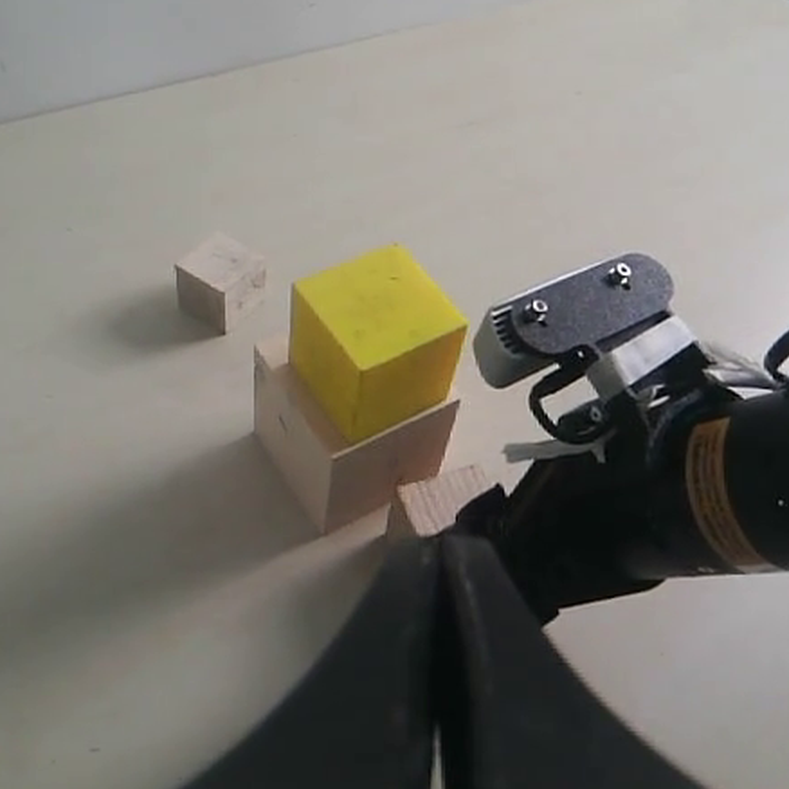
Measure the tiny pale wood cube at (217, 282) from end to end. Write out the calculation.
True size: about 5.7 cm
Edge pixels: (187, 313), (250, 250)
Size in pixels = sqrt((250 - 187)^2 + (313 - 250)^2) = 89 px
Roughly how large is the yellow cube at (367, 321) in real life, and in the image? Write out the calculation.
True size: about 8.1 cm
Edge pixels: (338, 266), (416, 413)
Size in pixels = sqrt((416 - 338)^2 + (413 - 266)^2) = 166 px
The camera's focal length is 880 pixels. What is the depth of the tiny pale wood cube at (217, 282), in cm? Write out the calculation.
Distance from the camera = focal length * true size / size in pixels = 880 * 5.7 / 89 = 56.4 cm
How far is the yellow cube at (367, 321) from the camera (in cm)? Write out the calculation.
Distance from the camera = focal length * true size / size in pixels = 880 * 8.1 / 166 = 42.9 cm
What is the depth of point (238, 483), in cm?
49.6
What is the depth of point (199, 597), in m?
0.452
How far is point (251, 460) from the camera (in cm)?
50.7
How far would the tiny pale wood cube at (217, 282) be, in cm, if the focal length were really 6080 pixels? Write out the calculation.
Distance from the camera = focal length * true size / size in pixels = 6080 * 5.7 / 89 = 389.4 cm
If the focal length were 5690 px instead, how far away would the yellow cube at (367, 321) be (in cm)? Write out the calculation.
Distance from the camera = focal length * true size / size in pixels = 5690 * 8.1 / 166 = 277.6 cm
